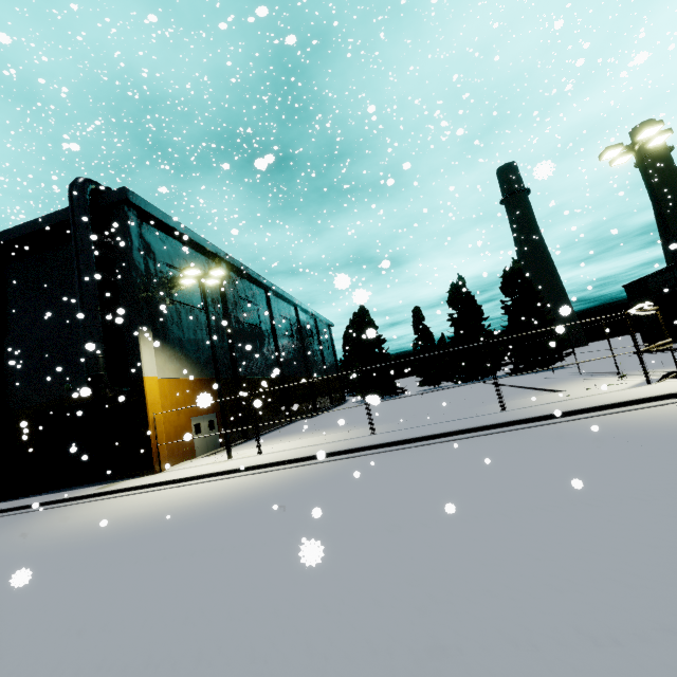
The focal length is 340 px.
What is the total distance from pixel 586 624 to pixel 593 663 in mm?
435

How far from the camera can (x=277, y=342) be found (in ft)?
124

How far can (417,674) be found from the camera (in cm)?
291

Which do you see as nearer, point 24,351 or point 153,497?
point 153,497

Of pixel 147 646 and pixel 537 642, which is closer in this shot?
pixel 537 642

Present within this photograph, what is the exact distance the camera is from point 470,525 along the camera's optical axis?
540cm

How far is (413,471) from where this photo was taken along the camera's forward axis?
29.9 ft

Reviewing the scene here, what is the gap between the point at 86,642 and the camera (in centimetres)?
439

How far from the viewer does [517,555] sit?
14.2 feet

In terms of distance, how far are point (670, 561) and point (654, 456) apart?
4.03 meters

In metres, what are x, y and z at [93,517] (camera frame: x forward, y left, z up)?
(11.49, 8.31, -6.09)

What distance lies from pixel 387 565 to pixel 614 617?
8.32 feet

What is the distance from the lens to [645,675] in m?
2.51

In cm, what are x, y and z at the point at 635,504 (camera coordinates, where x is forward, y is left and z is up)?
(500, -438, -245)

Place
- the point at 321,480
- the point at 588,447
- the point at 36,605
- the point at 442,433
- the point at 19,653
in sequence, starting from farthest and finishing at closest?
1. the point at 442,433
2. the point at 321,480
3. the point at 588,447
4. the point at 36,605
5. the point at 19,653

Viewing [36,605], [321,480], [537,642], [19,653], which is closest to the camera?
[537,642]

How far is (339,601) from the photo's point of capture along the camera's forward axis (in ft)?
13.6

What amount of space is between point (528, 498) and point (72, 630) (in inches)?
286

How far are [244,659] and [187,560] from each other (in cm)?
349

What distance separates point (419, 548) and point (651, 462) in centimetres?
497

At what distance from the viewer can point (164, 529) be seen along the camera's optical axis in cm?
856

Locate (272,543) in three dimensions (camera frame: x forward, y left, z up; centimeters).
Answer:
(631, 123, -382)

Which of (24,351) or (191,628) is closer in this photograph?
(191,628)
